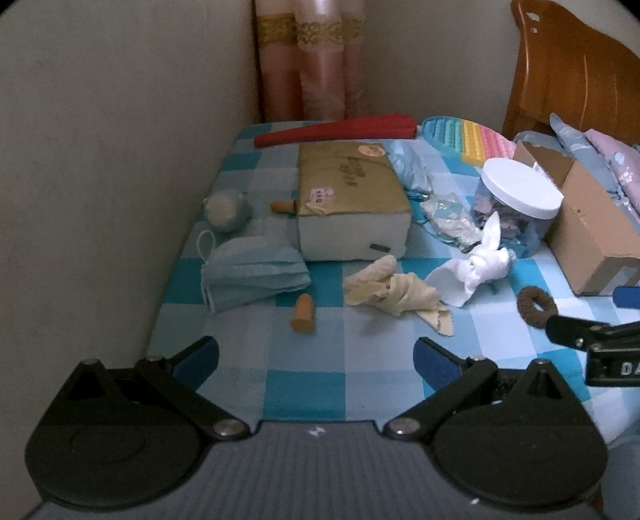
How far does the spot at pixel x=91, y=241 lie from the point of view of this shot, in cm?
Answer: 15.3
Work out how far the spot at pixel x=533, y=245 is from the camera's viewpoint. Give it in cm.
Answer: 25.8
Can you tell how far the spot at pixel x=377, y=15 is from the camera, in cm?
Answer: 78.0
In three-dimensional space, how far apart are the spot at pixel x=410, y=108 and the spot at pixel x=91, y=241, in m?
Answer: 1.222
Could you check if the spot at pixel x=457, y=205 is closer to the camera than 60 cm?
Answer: yep
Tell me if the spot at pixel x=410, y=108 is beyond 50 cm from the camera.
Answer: yep
